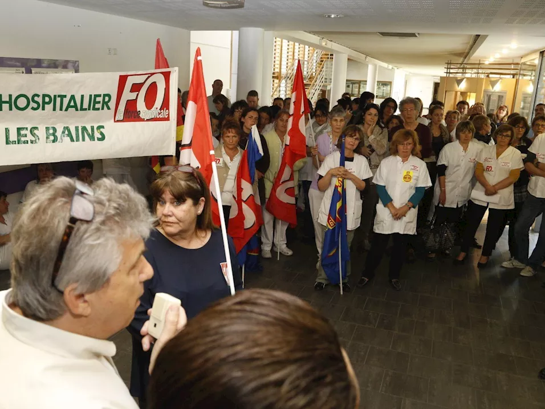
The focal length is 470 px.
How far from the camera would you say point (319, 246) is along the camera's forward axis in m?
5.45

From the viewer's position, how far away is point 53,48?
20.1 feet

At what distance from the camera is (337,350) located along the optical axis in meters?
0.79

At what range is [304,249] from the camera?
260 inches

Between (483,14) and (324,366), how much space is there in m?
7.06

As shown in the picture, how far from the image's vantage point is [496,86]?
1336 centimetres

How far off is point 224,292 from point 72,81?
11.6 ft

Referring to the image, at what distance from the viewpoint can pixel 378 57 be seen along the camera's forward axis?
2047cm

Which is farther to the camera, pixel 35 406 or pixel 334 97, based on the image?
pixel 334 97

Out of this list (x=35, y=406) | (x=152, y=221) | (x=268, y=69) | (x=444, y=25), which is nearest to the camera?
(x=35, y=406)

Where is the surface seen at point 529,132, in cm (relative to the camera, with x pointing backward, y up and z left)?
(-857, 125, -444)

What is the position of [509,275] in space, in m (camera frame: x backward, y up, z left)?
(-6.00, -0.86, -2.88)

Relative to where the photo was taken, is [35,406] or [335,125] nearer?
[35,406]

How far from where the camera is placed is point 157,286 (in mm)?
2044

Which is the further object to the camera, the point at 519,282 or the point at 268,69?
the point at 268,69

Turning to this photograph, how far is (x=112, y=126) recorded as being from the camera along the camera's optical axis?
498 cm

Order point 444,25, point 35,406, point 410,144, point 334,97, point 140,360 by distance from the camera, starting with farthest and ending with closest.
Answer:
1. point 334,97
2. point 444,25
3. point 410,144
4. point 140,360
5. point 35,406

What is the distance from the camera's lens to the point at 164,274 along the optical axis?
6.81ft

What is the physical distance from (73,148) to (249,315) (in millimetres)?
4568

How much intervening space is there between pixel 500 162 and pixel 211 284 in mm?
4821

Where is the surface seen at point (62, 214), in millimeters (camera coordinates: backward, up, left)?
(-1008, -21, 461)

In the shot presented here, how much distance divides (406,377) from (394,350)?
40 cm

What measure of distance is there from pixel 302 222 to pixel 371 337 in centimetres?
369
